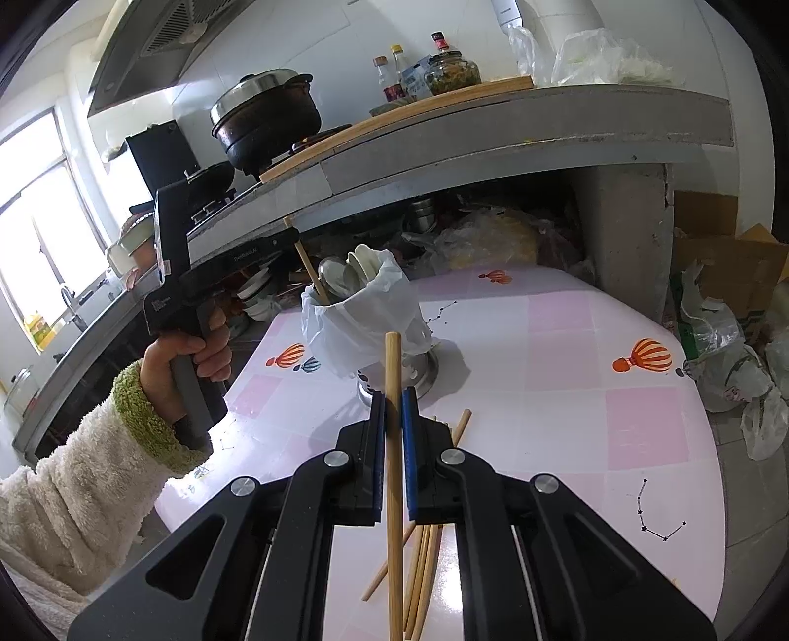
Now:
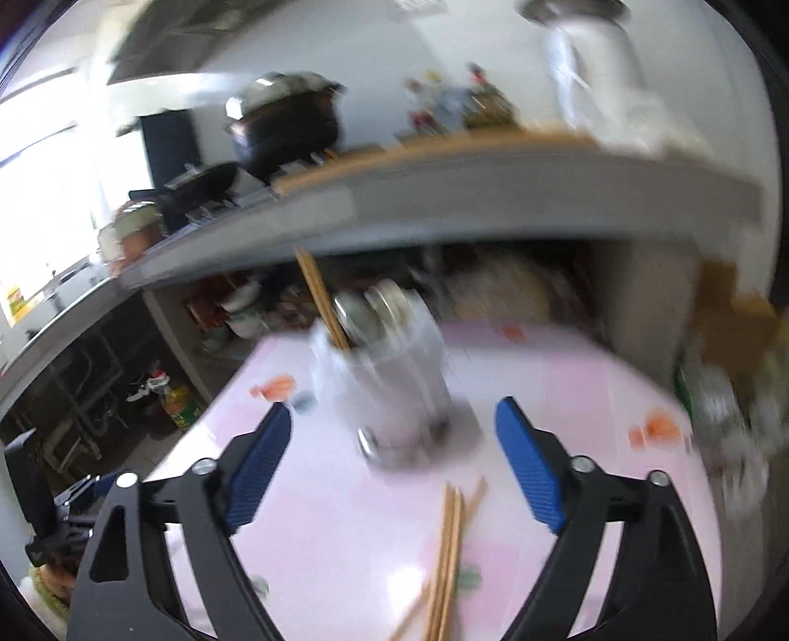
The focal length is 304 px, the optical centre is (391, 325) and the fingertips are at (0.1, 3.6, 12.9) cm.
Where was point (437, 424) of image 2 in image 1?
[426, 365]
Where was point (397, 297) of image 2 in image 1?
[369, 254]
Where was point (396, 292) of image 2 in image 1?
[368, 250]
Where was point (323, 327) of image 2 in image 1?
[310, 288]
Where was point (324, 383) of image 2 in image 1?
[312, 335]
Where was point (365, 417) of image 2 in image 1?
[352, 360]
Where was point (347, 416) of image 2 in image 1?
[338, 363]
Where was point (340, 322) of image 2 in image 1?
[327, 284]
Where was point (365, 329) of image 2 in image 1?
[347, 286]
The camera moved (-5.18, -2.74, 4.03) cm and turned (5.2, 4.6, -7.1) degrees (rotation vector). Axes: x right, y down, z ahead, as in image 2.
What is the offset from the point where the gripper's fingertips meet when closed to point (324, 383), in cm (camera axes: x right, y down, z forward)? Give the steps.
Match in image 1: (312, 335)
Lens distortion: small
Without the rotation = (312, 335) rotated by (-5.2, -4.6, 7.1) degrees = (282, 352)
Parallax in x = 282 − 324 = -42 px
Pixels from centre = 282 − 391 = -109 px
Depth = (focal length × move right − pixels from centre × move ahead) / parallax = (304 × (-5.18) − (-109) × 4.03) / (-42) = (-1574.72 − (-439.27)) / (-42) = -1135.45 / (-42) = 27.0 cm
Right of the camera ≈ -6.1 cm
Down from the camera ≈ 5.3 cm
From the fingertips = (right, down, depth) − fingertips = (-6.1, 5.3, 27.0) − (0.1, 3.6, 12.9) = (-6.2, 1.7, 14.1) cm
Between the fingers? no
